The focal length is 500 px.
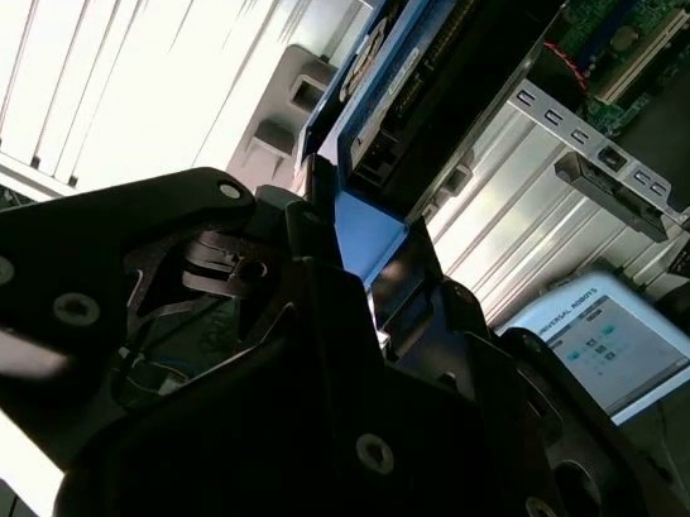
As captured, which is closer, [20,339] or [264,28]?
[20,339]

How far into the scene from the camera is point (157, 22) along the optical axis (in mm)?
424

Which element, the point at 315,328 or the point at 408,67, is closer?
the point at 315,328

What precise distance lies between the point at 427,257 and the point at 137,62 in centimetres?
41.3

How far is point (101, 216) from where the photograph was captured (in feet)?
0.270

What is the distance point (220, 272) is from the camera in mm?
107

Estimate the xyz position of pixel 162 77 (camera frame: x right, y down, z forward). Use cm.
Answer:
(-16.9, -16.8, 45.0)

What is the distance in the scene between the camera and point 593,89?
1.456 feet

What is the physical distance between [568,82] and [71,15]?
1.337 ft

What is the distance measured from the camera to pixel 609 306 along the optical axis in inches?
21.97

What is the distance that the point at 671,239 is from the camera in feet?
1.810

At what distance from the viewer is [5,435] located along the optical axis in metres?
0.061

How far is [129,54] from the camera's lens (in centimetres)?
43.8

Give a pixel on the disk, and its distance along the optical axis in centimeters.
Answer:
(423, 84), 13.1 centimeters

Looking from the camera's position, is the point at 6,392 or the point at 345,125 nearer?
the point at 6,392

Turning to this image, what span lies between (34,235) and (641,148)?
48.2 cm

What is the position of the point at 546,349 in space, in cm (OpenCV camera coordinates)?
(4.9, 2.2, 12.4)

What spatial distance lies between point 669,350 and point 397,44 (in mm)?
595
